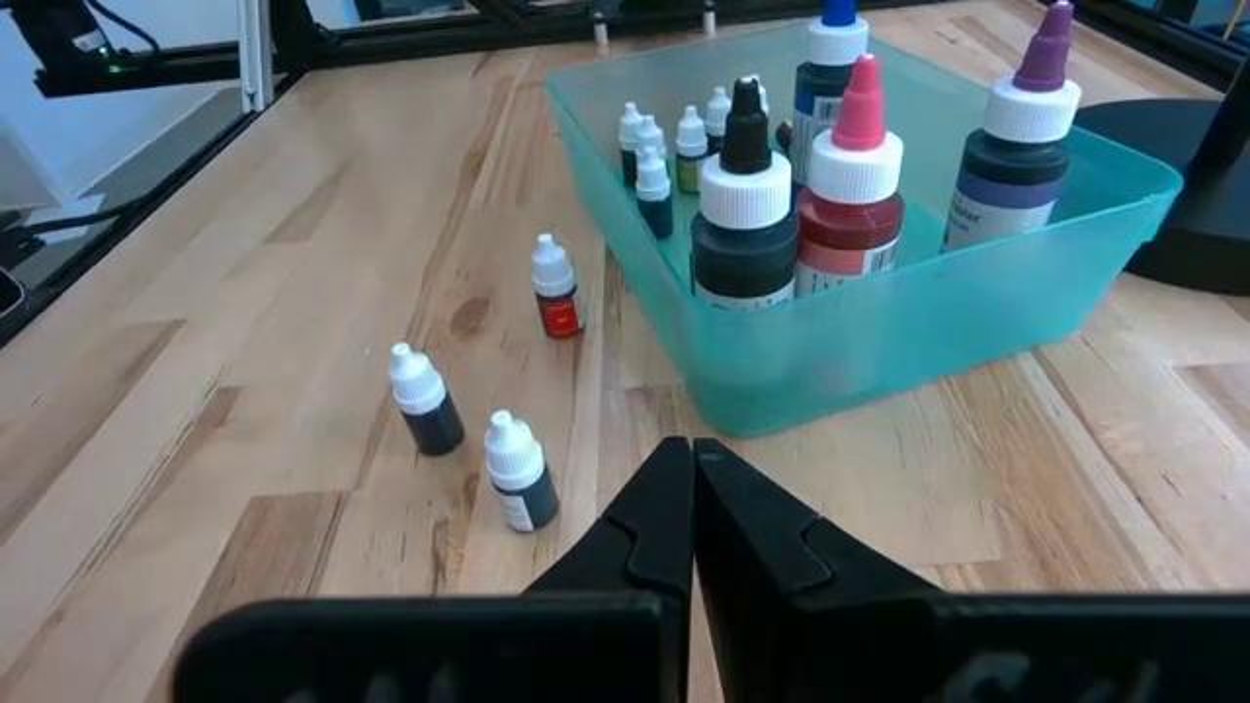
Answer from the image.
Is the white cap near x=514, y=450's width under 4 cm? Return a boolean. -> True
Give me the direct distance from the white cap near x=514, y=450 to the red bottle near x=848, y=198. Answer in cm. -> Roughly 13 cm
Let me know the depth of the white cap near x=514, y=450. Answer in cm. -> Roughly 20 cm
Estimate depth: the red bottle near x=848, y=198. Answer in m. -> Roughly 0.20 m
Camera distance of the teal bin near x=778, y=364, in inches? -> Roughly 8 in
